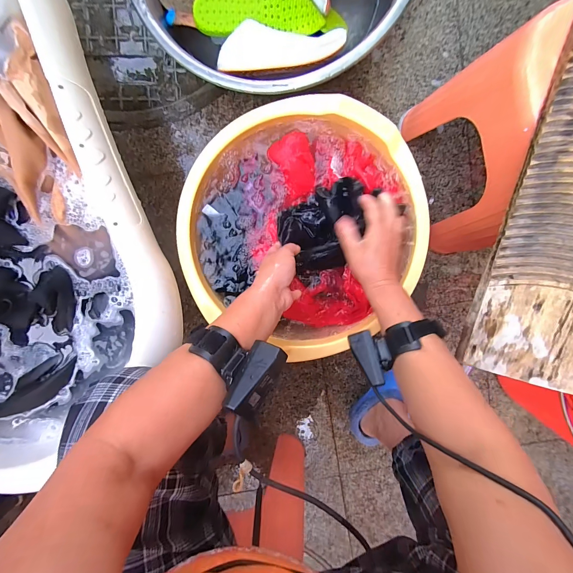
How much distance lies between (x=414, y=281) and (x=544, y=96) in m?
0.279

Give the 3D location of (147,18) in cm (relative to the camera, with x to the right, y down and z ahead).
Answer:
(-23.7, -45.6, 47.6)

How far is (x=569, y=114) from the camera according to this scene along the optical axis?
339 millimetres

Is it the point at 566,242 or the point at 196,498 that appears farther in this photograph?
the point at 566,242

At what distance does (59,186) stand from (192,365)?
0.367 meters

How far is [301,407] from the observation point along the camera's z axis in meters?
0.696

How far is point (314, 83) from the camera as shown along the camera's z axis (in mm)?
473

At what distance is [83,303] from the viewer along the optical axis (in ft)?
1.430

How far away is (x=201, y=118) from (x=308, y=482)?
2.978 feet

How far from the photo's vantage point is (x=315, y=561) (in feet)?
2.446

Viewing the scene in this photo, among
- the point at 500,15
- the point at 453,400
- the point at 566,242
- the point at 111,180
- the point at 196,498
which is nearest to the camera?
the point at 453,400

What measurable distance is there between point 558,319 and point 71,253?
69.7 cm

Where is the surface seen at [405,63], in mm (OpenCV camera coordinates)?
(257, -483, 606)

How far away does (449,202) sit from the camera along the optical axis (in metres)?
0.646

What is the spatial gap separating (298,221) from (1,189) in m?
0.437

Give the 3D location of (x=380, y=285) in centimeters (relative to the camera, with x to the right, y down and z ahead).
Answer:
(12.6, -0.1, 37.6)

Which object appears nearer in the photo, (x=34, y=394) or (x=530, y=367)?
(x=530, y=367)

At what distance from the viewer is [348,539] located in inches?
29.40

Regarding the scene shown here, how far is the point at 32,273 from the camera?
43.1 cm

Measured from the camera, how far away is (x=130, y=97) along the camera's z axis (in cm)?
61.2

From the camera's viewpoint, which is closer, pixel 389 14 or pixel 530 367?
pixel 530 367

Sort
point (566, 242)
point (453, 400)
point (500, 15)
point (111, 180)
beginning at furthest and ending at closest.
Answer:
point (500, 15) → point (111, 180) → point (566, 242) → point (453, 400)

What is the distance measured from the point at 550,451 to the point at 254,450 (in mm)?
770
